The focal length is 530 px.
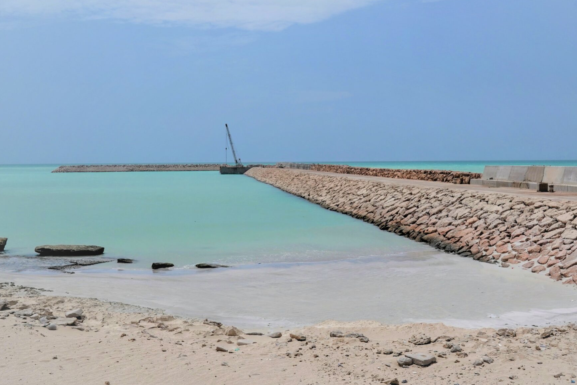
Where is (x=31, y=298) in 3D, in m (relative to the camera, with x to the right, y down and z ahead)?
(-3.87, 1.62, 8.35)

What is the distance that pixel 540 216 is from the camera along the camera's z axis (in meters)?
12.4

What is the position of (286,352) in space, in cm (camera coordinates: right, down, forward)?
(-2, 173, 566)

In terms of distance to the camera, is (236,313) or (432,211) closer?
(236,313)

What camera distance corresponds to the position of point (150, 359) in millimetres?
5492

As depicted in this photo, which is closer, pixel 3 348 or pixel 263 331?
pixel 3 348

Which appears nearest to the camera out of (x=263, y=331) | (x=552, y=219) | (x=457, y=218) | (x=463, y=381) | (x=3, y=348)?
(x=463, y=381)

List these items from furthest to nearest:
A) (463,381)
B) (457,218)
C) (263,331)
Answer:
(457,218) → (263,331) → (463,381)

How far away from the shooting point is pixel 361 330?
6.60 metres

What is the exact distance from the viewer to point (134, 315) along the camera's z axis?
7465 mm

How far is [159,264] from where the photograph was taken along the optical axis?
11.9m

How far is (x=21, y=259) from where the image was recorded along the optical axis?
1329 cm

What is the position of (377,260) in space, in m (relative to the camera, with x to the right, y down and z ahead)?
(2.12, 1.61, 12.35)

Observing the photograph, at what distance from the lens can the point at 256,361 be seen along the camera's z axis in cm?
540

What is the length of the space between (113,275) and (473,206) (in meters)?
10.4

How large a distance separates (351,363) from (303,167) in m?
62.5

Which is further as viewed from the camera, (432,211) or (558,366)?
(432,211)

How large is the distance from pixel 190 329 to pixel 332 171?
45747mm

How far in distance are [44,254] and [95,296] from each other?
5485 mm

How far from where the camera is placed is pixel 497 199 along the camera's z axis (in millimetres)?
15253

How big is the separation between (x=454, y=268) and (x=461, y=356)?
612 centimetres

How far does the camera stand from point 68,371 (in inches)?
202

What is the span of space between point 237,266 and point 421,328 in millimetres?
6105
